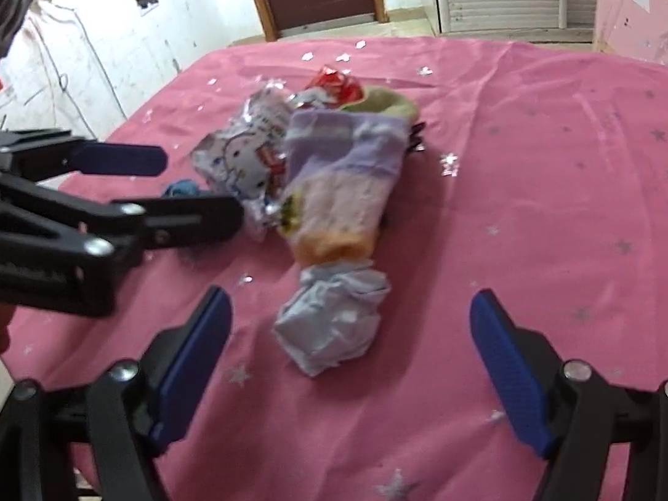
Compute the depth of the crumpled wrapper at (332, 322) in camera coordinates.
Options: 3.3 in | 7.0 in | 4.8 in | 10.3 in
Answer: 4.8 in
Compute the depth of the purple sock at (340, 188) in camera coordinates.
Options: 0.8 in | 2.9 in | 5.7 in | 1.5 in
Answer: 5.7 in
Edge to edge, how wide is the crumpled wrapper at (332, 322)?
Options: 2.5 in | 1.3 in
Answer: 1.3 in
